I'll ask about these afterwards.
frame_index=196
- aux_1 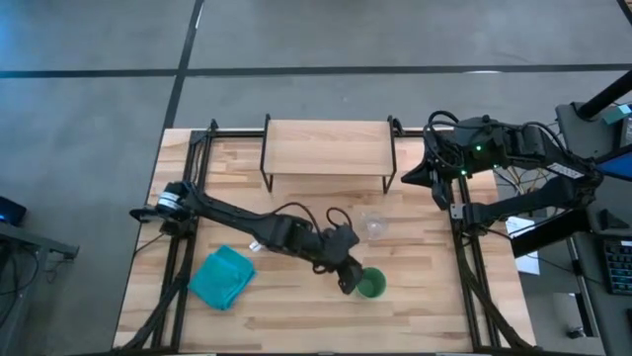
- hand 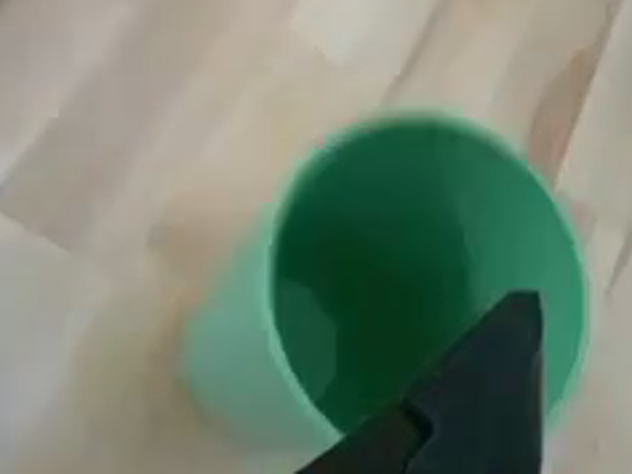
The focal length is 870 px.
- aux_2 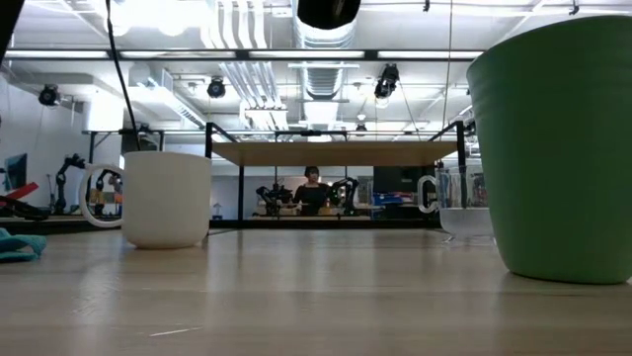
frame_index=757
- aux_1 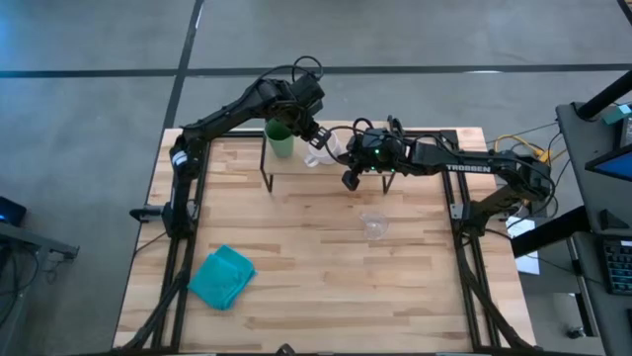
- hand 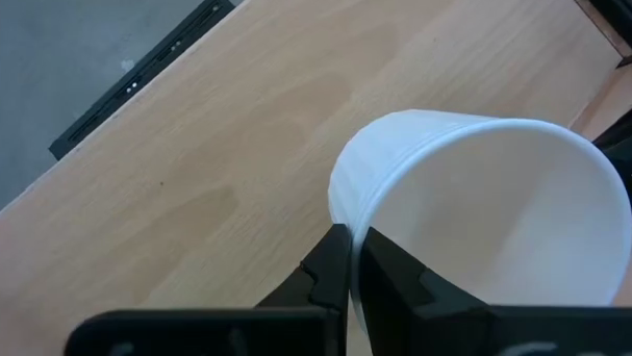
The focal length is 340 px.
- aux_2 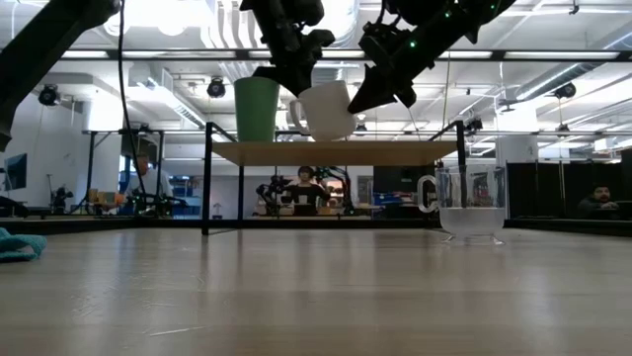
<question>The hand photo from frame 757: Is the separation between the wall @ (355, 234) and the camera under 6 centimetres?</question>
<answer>No</answer>
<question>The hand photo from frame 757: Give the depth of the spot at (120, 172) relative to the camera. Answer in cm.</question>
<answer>Roughly 17.8 centimetres</answer>
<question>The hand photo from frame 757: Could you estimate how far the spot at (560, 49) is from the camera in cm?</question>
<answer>Roughly 22.9 centimetres</answer>
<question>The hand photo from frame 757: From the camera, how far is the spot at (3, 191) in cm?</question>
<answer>Roughly 106.8 centimetres</answer>
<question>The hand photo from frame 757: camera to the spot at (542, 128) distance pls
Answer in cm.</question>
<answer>Roughly 10.8 centimetres</answer>
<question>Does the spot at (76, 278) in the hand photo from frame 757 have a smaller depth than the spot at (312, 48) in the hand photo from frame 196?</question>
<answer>Yes</answer>
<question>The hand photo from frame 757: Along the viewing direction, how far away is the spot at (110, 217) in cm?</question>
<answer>Roughly 17.6 centimetres</answer>
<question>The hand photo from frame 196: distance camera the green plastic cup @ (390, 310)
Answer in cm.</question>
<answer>Roughly 30.1 centimetres</answer>
